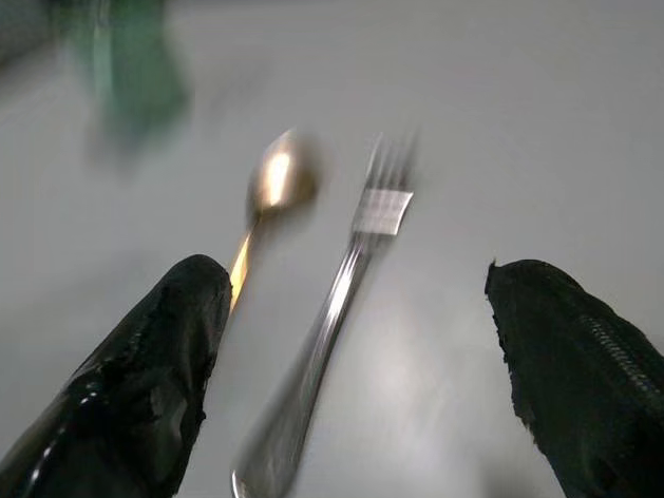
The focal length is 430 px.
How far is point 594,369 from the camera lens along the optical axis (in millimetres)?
65

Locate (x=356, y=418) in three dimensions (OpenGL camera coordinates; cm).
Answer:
(0.8, -5.5, -13.7)

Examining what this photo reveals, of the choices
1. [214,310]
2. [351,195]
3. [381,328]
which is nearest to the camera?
[214,310]

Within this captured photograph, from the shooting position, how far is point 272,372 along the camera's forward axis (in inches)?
6.02

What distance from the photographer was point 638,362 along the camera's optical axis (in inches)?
2.42

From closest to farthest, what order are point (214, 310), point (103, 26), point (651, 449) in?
point (651, 449)
point (214, 310)
point (103, 26)

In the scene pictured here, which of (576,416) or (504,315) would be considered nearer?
(576,416)

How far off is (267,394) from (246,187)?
0.394 feet

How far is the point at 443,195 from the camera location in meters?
0.199

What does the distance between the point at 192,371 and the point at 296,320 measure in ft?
0.304

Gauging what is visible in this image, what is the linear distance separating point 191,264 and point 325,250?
3.97 inches

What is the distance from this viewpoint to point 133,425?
6.1cm

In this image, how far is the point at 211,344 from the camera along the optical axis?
8.7 centimetres

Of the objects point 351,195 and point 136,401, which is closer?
point 136,401

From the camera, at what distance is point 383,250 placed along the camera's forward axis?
18.3 centimetres

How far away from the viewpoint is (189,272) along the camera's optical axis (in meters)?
0.089

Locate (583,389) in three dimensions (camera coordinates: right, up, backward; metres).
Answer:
(0.040, -0.022, -0.067)

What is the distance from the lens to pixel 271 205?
0.217 m

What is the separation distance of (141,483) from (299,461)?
81 mm

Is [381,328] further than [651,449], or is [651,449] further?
[381,328]

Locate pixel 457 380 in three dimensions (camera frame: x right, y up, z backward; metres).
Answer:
(0.041, -0.043, -0.139)

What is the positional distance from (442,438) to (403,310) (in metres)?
0.048

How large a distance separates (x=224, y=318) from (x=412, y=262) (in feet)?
0.322
